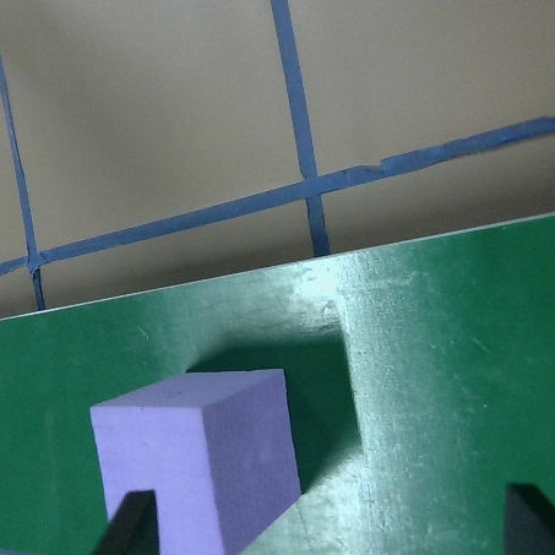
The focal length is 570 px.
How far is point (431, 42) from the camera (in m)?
0.275
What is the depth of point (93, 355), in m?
0.314
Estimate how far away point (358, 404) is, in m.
0.239
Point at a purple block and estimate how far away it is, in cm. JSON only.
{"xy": [202, 440], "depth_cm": 20.8}
